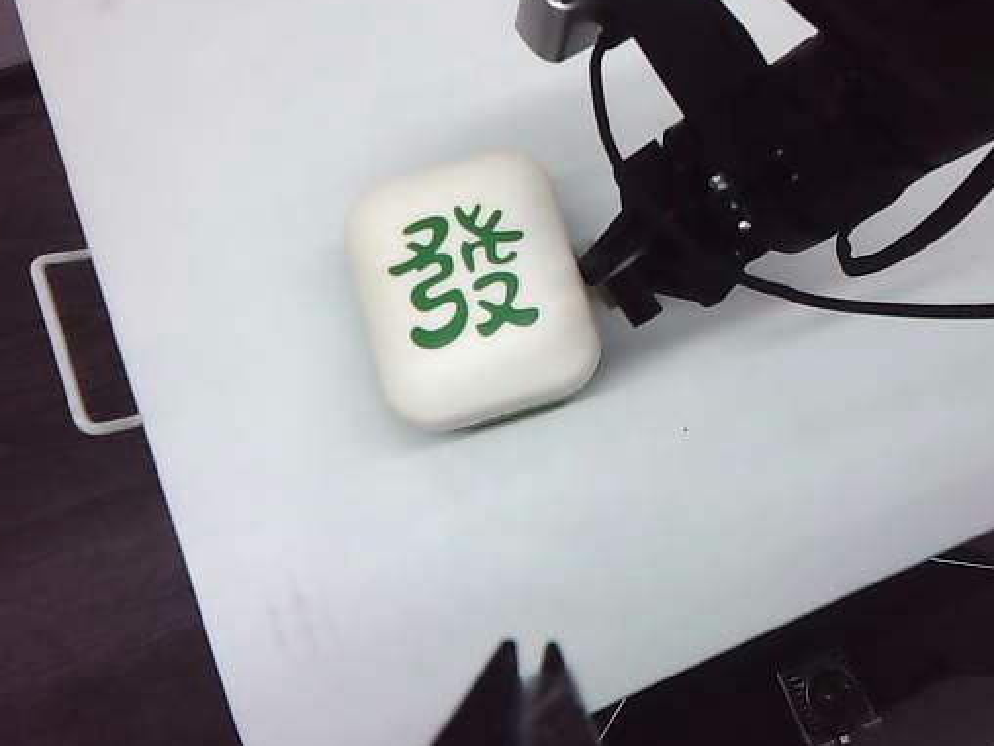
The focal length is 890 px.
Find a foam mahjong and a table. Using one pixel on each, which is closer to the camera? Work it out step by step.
Foam mahjong: at (476, 296), depth ≈ 33.8 cm
Table: at (263, 61), depth ≈ 42.2 cm
Compare the depths: 33.8 < 42.2
Closer to the camera: foam mahjong
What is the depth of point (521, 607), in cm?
37.2
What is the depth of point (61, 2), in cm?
41.9
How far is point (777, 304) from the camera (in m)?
0.416
